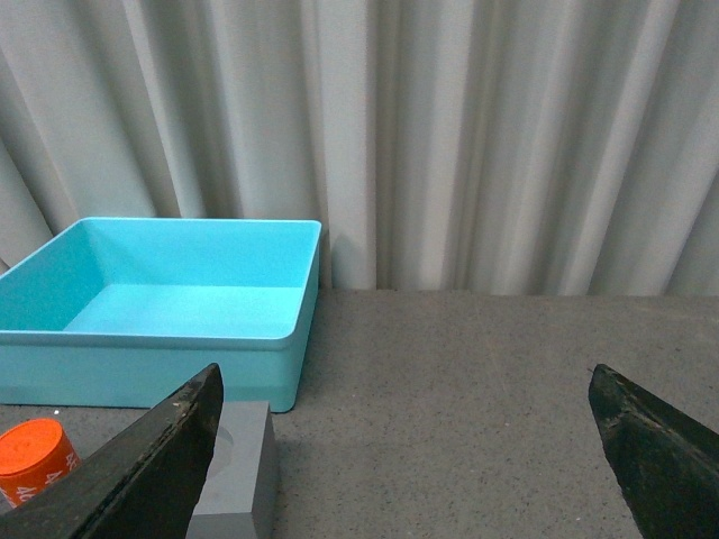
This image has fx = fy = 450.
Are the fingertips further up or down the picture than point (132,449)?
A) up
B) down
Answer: A
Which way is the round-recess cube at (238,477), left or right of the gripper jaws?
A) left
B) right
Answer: A
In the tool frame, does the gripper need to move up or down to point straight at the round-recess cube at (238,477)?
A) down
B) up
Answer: A
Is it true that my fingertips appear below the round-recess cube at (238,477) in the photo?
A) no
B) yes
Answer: A
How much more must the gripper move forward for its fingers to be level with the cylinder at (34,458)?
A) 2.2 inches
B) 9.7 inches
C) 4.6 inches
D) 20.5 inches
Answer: C
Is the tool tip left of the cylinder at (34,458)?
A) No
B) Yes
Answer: A
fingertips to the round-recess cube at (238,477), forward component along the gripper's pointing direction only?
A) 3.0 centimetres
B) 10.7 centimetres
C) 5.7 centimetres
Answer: B
